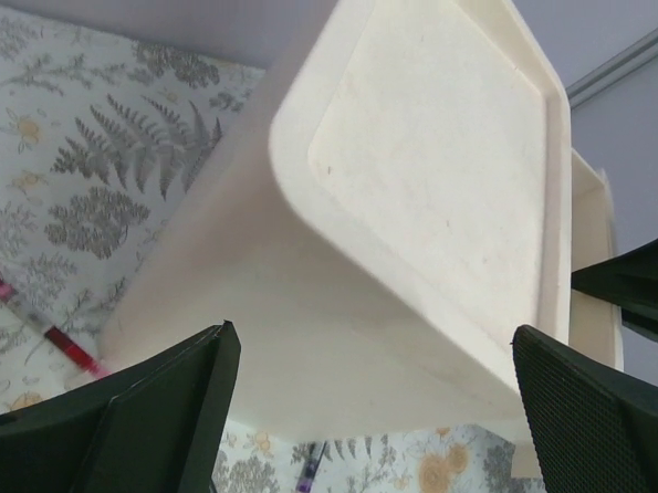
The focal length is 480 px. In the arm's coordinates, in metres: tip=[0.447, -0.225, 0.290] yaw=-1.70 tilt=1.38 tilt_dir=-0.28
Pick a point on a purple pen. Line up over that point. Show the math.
Purple pen: pixel (303, 486)
Going straight down, the gripper lands at: (147, 426)
Gap right in the picture ≈ 0.134 m
Gap up in the picture ≈ -0.038 m
Picture right, in the arm's axes = (cos(yaw), sin(yaw)) = (cos(-1.70), sin(-1.70)) = (-0.129, -0.992)
Picture up, in the arm's axes = (-sin(yaw), cos(yaw)) = (0.992, -0.129)
Move = gap right * picture right + gap up * picture up = 0.134 * (-0.129, -0.992) + (-0.038) * (0.992, -0.129) = (-0.055, -0.128) m
New position = tip + move = (0.447, -0.225) + (-0.055, -0.128) = (0.392, -0.353) m
Distance to move = sqrt((-0.055)^2 + (-0.128)^2) = 0.139 m
Lined up to begin with (within 0.02 m)? 0.139 >= 0.02, so no
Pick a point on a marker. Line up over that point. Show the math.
Marker: pixel (3, 292)
Going straight down, the gripper lands at: (147, 426)
Gap right in the picture ≈ -0.107 m
Gap up in the picture ≈ 0.076 m
Picture right, in the arm's axes = (cos(yaw), sin(yaw)) = (cos(-1.70), sin(-1.70)) = (-0.129, -0.992)
Picture up, in the arm's axes = (-sin(yaw), cos(yaw)) = (0.992, -0.129)
Move = gap right * picture right + gap up * picture up = -0.107 * (-0.129, -0.992) + 0.076 * (0.992, -0.129) = (0.089, 0.096) m
New position = tip + move = (0.447, -0.225) + (0.089, 0.096) = (0.536, -0.129) m
Distance to move = sqrt(0.089^2 + 0.096^2) = 0.131 m
Lined up to begin with (within 0.02 m)? 0.131 >= 0.02, so no
